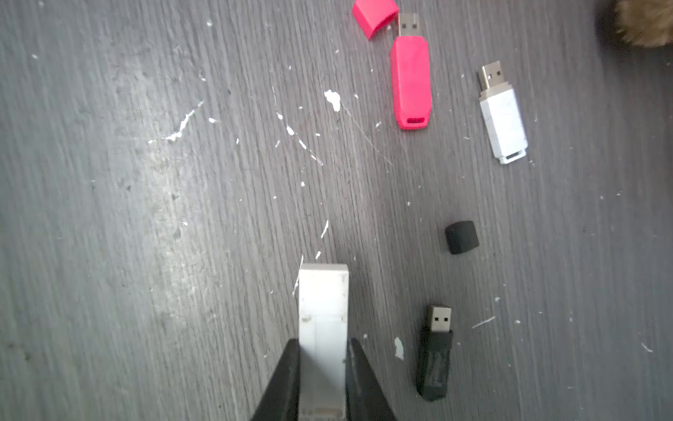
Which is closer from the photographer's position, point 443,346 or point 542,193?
point 443,346

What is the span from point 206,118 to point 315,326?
0.343 ft

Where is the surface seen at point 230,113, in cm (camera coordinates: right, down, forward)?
(-5.4, -4.6, 12.0)

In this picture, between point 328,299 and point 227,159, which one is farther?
point 227,159

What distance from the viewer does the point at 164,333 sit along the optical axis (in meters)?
0.115

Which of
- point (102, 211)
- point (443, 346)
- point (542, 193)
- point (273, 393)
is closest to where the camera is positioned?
point (273, 393)

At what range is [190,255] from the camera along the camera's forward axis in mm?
117

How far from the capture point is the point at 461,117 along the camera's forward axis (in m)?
0.146

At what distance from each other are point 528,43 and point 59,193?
0.875ft

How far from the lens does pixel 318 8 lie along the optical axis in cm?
12.9

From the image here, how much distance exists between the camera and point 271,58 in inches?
4.88

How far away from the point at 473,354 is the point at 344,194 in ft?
0.398

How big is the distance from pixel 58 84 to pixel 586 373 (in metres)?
0.339

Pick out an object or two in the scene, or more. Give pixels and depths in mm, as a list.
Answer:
- black drive [435,353]: 137 mm
- loose black cap [461,237]: 140 mm
- table [143,218]: 113 mm

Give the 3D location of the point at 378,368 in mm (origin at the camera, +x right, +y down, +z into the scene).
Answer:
(23, 83, 137)

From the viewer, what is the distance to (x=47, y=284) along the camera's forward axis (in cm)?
10.5

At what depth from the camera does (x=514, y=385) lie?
157 millimetres

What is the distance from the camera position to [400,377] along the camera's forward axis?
0.461ft
